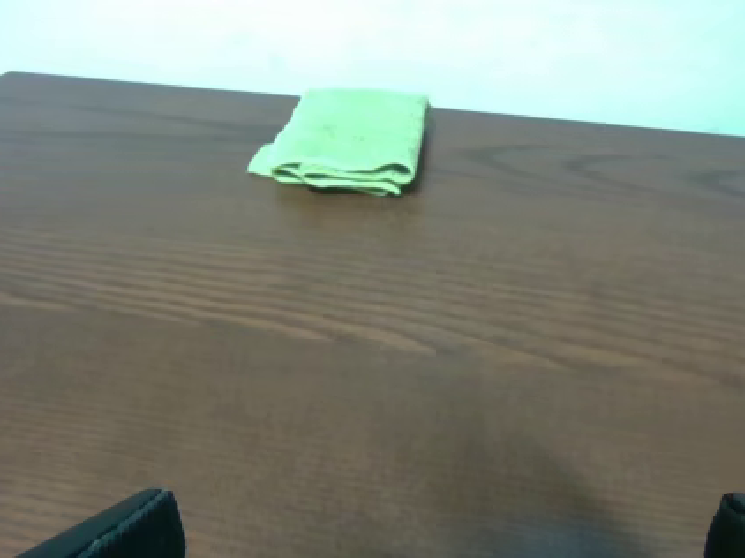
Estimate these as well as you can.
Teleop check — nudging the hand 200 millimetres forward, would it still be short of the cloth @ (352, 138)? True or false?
True
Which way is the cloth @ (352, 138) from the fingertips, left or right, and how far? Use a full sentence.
Seen from the wrist camera, the cloth @ (352, 138) is offset from the fingertips by 7.1 centimetres to the left.
